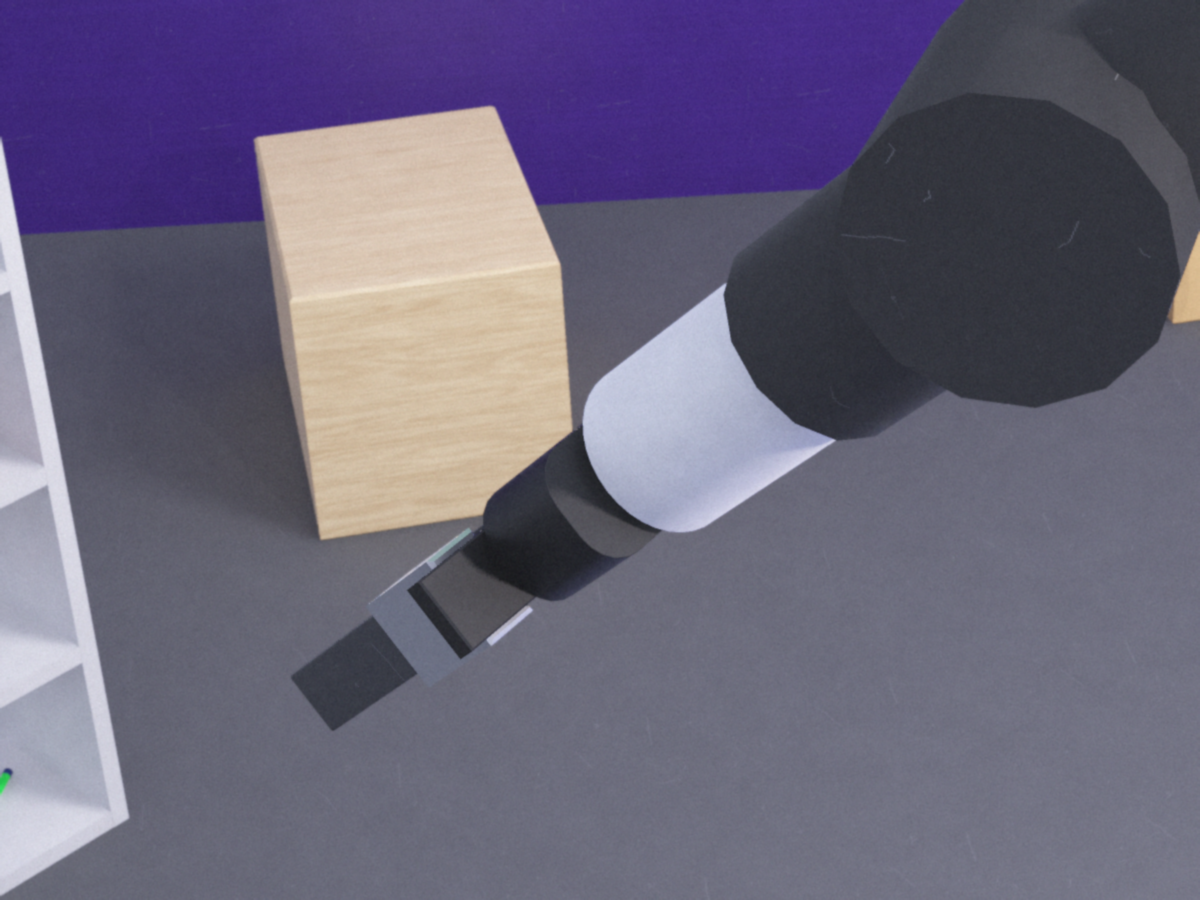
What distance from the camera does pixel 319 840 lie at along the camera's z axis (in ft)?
8.265

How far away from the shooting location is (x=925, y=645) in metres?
2.732

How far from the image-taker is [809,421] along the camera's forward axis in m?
0.540

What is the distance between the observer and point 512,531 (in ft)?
1.942

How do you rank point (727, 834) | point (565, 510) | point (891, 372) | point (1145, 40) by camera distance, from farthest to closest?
point (727, 834) → point (565, 510) → point (891, 372) → point (1145, 40)

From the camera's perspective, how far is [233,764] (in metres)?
2.627

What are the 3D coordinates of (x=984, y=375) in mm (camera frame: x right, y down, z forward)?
(71, -14, 491)

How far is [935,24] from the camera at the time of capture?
3.531 meters

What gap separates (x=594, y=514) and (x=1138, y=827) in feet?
6.487

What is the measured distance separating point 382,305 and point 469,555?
2252 mm

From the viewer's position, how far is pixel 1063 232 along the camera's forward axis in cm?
47.1

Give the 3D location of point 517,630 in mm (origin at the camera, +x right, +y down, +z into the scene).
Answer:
(-86, 189, 2796)

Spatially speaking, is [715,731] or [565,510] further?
[715,731]

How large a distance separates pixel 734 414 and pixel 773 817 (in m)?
1.994

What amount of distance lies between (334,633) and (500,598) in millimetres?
2236

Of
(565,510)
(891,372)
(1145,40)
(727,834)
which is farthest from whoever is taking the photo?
(727,834)

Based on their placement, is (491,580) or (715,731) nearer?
(491,580)

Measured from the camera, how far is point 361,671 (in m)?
0.647

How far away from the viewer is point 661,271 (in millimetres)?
3472

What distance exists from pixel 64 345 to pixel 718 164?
35.87 inches

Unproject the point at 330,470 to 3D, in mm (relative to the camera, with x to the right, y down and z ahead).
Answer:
(-294, 22, 2918)

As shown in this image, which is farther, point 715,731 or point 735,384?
point 715,731

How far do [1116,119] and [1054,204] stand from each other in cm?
1.8
